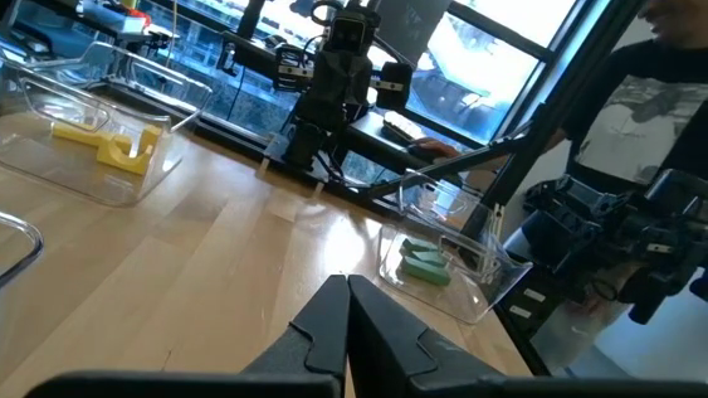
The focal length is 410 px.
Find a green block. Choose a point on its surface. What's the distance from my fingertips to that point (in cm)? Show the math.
Where the fingertips would meet: pixel (347, 294), depth ≈ 11.0 cm
Green block: pixel (421, 270), depth ≈ 61.3 cm
Forward = object depth − fingertip depth = 61.3 − 11.0 = 50.3 cm
Right of the fingertips ≈ 16.0 cm
Down from the fingertips ≈ 5.2 cm
Total distance = √(forward² + right² + down²) = √(50.3² + 16.0² + 5.2²) = 53.0 cm
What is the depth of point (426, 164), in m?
1.14
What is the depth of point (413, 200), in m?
0.81
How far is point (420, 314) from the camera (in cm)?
51.9
